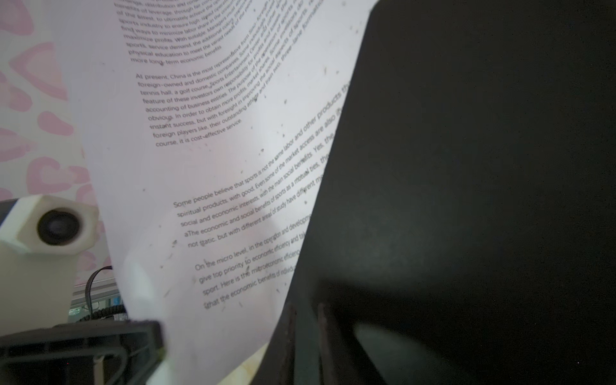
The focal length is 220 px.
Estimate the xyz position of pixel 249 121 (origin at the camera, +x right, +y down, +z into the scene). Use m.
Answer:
(-0.037, -0.043, 0.139)

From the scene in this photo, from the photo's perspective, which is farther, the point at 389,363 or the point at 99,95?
the point at 99,95

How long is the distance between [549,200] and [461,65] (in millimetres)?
39

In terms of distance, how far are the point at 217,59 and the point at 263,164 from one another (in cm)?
9.0

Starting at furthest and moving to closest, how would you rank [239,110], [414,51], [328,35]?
1. [239,110]
2. [328,35]
3. [414,51]

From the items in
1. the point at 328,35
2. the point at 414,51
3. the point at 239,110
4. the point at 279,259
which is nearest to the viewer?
the point at 414,51

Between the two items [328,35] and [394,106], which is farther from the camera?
[328,35]

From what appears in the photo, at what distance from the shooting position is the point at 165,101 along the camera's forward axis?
14.3 cm

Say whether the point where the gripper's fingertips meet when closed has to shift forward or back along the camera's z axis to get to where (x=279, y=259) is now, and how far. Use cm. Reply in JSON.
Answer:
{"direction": "forward", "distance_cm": 2.4}

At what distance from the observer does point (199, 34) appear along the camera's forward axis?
0.523 feet

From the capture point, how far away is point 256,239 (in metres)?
0.132

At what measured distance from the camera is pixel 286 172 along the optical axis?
0.117 m

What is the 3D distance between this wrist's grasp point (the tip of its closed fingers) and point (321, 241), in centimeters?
3.1

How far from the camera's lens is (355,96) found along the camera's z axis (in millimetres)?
86

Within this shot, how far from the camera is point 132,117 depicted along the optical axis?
0.447 ft

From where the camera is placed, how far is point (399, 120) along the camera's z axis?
0.073m

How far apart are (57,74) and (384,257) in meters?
0.476

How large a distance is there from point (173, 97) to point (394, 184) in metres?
0.150

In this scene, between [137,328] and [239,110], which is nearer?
[137,328]

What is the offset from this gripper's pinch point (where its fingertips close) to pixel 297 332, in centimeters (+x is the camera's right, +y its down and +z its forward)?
(-0.3, 1.3, 1.1)

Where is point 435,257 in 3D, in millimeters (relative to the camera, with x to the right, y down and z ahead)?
(40, 19, 66)

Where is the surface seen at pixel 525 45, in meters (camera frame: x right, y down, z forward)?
(0.053, -0.034, 0.052)

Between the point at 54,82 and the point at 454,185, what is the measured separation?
0.490m

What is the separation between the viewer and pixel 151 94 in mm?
142

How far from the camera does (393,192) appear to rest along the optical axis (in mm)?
75

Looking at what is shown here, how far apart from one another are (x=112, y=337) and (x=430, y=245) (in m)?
0.135

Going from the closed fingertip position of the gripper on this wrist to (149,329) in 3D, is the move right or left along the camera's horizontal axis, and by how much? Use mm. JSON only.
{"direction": "left", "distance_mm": 69}
